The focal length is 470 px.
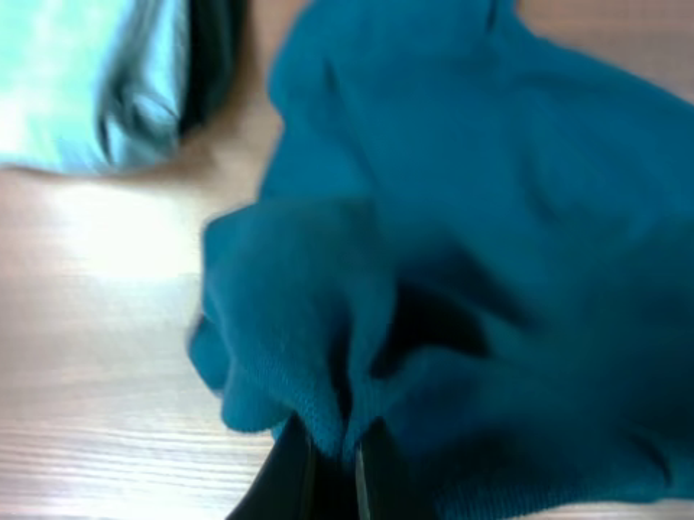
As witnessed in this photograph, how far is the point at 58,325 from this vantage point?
15.49 inches

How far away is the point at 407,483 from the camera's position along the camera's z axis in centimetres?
6.3

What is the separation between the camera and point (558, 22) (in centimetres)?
39.7

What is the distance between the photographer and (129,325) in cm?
39.4

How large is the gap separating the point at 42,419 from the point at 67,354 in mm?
60

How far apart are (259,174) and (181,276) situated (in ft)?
0.357

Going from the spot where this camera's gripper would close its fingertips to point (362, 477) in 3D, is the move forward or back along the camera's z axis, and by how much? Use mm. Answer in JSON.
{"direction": "back", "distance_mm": 30}

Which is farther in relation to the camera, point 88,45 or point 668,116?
point 668,116

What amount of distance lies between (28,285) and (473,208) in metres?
0.383

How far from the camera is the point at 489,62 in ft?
1.288

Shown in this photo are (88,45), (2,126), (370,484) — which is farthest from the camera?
(2,126)

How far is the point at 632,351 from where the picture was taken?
368 millimetres

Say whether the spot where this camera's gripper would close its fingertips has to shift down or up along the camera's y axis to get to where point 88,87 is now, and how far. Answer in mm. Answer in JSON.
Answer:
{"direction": "up", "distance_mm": 144}

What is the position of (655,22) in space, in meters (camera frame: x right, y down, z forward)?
(0.262, -0.202, 0.398)

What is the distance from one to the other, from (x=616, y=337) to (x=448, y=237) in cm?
15.3

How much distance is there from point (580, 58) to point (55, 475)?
1.860 ft

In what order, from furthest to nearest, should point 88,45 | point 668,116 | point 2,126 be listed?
point 668,116
point 2,126
point 88,45

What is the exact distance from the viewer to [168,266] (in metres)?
0.394

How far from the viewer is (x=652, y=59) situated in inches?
15.69

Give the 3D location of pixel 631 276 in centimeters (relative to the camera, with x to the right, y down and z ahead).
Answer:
(23.3, 1.4, 38.6)

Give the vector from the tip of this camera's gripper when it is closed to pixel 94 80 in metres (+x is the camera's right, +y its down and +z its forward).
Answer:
(-0.158, -0.149, 0.199)

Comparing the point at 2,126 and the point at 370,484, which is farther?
the point at 2,126

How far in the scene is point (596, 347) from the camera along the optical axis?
37.0 centimetres

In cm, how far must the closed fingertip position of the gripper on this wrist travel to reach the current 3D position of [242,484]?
35.1

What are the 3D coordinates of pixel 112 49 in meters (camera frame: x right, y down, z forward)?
(-0.152, -0.136, 0.300)

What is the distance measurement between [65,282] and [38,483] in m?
0.175

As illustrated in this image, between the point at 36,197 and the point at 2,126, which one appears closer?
the point at 2,126
